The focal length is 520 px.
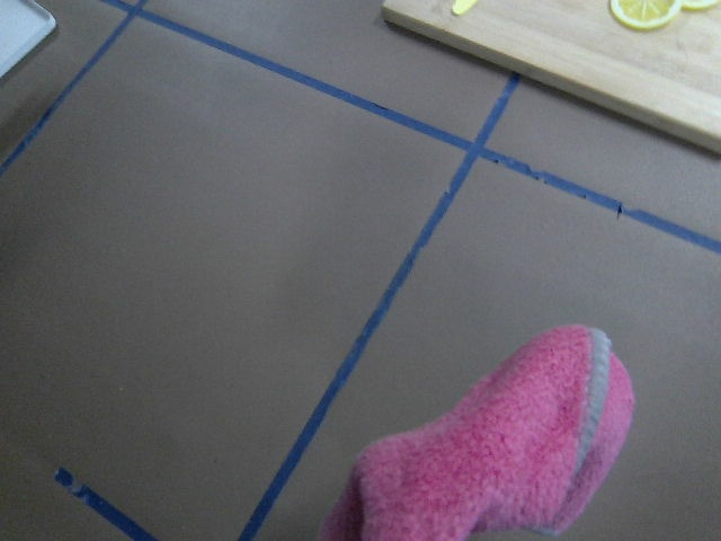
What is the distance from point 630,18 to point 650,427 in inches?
13.35

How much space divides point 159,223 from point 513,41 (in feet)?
1.164

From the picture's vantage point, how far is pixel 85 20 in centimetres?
56.6

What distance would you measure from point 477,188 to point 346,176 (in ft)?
0.370

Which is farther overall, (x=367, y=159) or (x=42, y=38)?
(x=42, y=38)

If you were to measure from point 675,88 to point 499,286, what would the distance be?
0.220 meters

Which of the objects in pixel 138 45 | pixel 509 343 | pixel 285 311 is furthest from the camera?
pixel 138 45

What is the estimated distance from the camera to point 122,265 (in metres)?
0.460

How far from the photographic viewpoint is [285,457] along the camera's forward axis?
388 mm

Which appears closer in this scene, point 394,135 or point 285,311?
point 285,311

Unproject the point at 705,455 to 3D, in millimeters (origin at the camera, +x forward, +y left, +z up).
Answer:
(350, -232, -127)

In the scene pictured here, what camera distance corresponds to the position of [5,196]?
503mm

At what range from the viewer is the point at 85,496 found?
0.399 m

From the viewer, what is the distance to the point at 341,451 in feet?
1.261

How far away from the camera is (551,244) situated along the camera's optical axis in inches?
16.22

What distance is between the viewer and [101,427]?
415mm

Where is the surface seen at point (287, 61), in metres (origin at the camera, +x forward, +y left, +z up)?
(0.508, 0.072, 0.202)

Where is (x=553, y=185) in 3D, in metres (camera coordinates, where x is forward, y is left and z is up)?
(0.427, -0.157, 0.068)

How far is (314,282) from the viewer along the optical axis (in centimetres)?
42.9

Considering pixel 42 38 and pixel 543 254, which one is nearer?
pixel 543 254

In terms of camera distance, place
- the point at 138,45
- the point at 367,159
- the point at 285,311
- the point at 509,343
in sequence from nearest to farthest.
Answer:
1. the point at 509,343
2. the point at 285,311
3. the point at 367,159
4. the point at 138,45

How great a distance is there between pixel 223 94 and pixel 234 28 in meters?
0.080

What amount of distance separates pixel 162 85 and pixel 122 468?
0.358 metres
